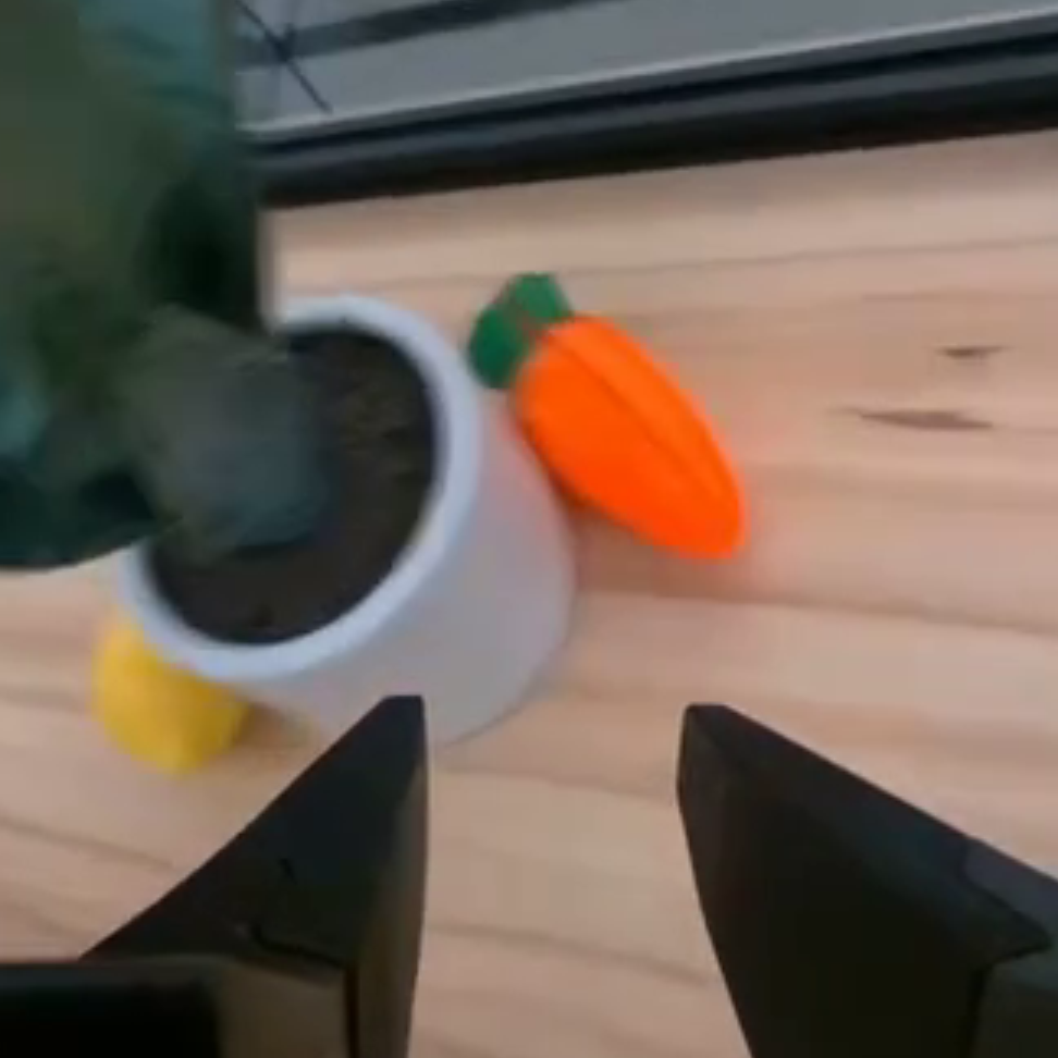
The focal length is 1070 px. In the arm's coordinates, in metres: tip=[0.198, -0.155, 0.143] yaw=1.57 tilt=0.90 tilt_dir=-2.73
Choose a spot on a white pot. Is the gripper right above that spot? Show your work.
White pot: at (455, 628)
Spot straight below the gripper: (798, 917)
Error right in the image ≈ -0.055 m
Error up in the image ≈ 0.058 m
Image right, in the arm's axes = (cos(yaw), sin(yaw)) = (cos(1.57), sin(1.57)) = (0.001, 1.000)
Image up, in the arm's axes = (-sin(yaw), cos(yaw)) = (-1.000, 0.001)
Move = error right · image right + error up · image up = -0.055 · (0.001, 1.000) + 0.058 · (-1.000, 0.001) = (-0.058, -0.055) m
New position = tip + move = (0.198, -0.155) + (-0.058, -0.055) = (0.140, -0.210) m
Length of the move = √((-0.058)² + (-0.055)²) = 0.080 m
Lined up (within 0.02 m)? 0.080 ≥ 0.02, so no
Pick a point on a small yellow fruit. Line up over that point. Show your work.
Small yellow fruit: at (171, 716)
Spot straight below the gripper: (798, 917)
Error right in the image ≈ -0.145 m
Error up in the image ≈ 0.055 m
Image right, in the arm's axes = (cos(yaw), sin(yaw)) = (cos(1.57), sin(1.57)) = (0.001, 1.000)
Image up, in the arm's axes = (-sin(yaw), cos(yaw)) = (-1.000, 0.001)
Move = error right · image right + error up · image up = -0.145 · (0.001, 1.000) + 0.055 · (-1.000, 0.001) = (-0.055, -0.145) m
New position = tip + move = (0.198, -0.155) + (-0.055, -0.145) = (0.143, -0.300) m
Length of the move = √((-0.055)² + (-0.145)²) = 0.155 m
Lined up already (within 0.02 m)? 0.155 ≥ 0.02, so no
